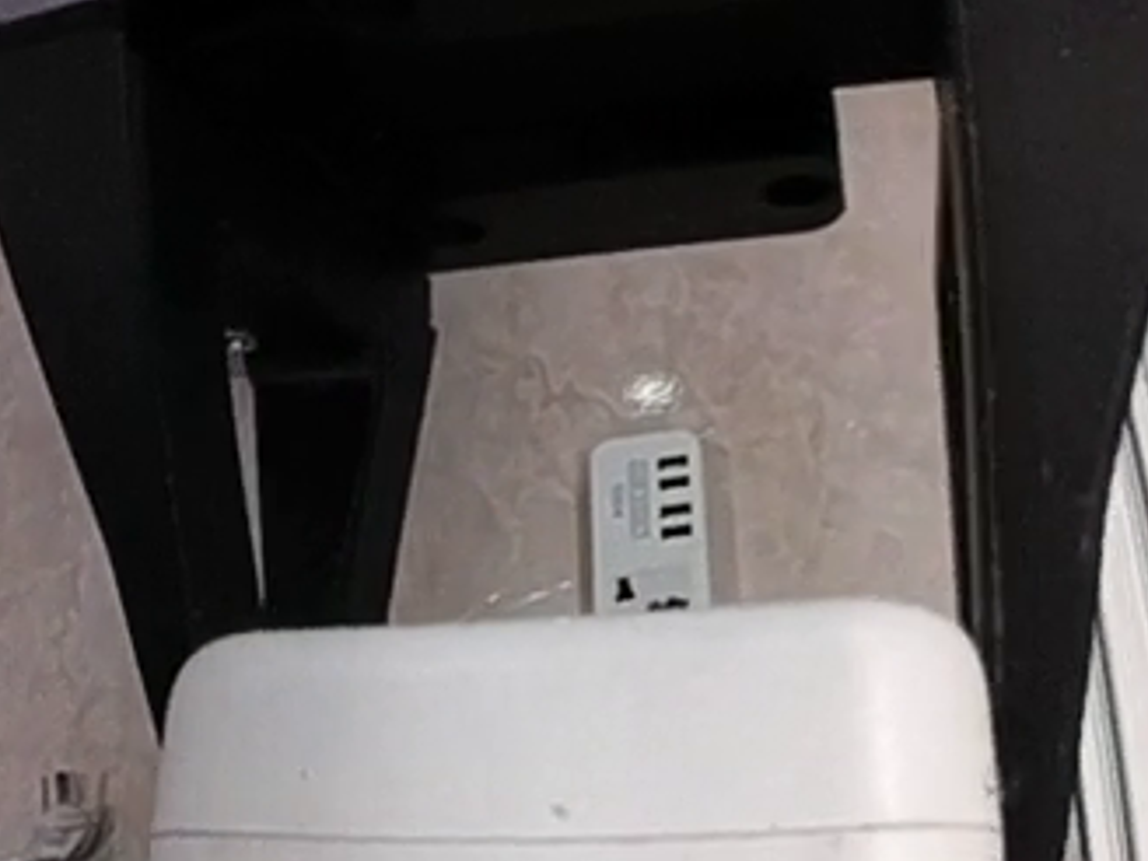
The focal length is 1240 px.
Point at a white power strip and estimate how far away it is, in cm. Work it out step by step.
Pixel: (645, 481)
Edges: (593, 525), (709, 520)
Span in the image = sqrt((709 - 593)^2 + (525 - 520)^2) = 116 px
True span ≈ 4.9 cm
Depth = focal length * true span / span in the image = 1240 * 4.9 / 116 = 52.4 cm
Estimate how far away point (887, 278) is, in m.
0.57
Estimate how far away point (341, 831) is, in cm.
6.6
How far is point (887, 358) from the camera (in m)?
0.55
